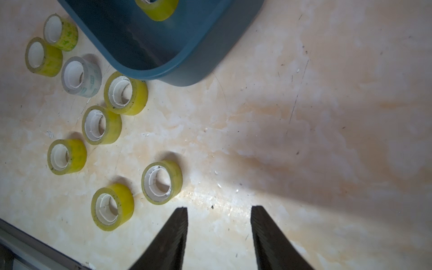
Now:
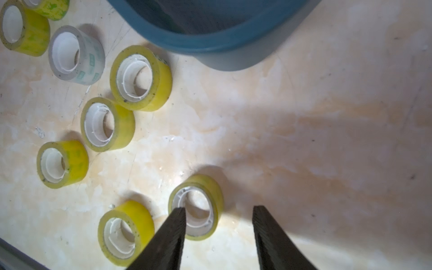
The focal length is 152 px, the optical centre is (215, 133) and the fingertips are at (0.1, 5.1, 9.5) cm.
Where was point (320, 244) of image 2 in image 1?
[246, 204]
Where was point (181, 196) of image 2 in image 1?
[151, 174]
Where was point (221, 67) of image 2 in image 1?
[178, 83]
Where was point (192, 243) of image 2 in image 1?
[156, 206]
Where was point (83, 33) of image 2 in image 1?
[86, 61]
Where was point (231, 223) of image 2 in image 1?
[188, 194]
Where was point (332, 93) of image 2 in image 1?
[248, 99]
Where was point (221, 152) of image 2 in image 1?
[180, 142]
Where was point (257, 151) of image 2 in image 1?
[204, 140]
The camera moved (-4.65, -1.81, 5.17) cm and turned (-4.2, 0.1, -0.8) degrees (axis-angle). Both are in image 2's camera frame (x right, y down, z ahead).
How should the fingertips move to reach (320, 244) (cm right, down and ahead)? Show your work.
In image 1: (246, 204)
Lens distortion: small
With the camera's turn undone = (246, 204) rotated by (4.2, -0.1, 0.8) degrees = (244, 191)
Disparity in x = 244 - 320 = -76 px
Pixels from centre = 244 - 215 = 29 px
Depth = (focal length · move right - pixels from centre · move ahead) / disparity = (152 · (-4.65) - 29 · 5.17) / (-76) = (-706.8 - 149.93) / (-76) = -856.73 / (-76) = 11.3 cm
Right of the camera ≈ 7.8 cm
Down from the camera ≈ 7.7 cm
From the fingertips = (right, down, depth) - fingertips = (7.8, 7.7, 11.3) - (0.1, 5.1, 9.5) = (7.7, 2.6, 1.8) cm
Is that point where the fingertips would close? no
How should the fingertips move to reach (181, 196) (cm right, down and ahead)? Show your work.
In image 1: (151, 174)
Lens distortion: small
With the camera's turn undone = (151, 174) rotated by (4.2, -0.1, 0.8) degrees = (151, 161)
Disparity in y = 161 - 196 = -35 px
Pixels from centre = 161 - 133 = 28 px
Depth = (focal length · move down - pixels from centre · move ahead) / disparity = (152 · (-1.81) - 28 · 5.17) / (-35) = (-275.12 - 144.76) / (-35) = -419.88 / (-35) = 12.0 cm
Right of the camera ≈ -2.7 cm
Down from the camera ≈ 4.6 cm
From the fingertips = (right, down, depth) - fingertips = (-2.7, 4.6, 12.0) - (0.1, 5.1, 9.5) = (-2.8, -0.5, 2.5) cm
Is that point where the fingertips would close? no
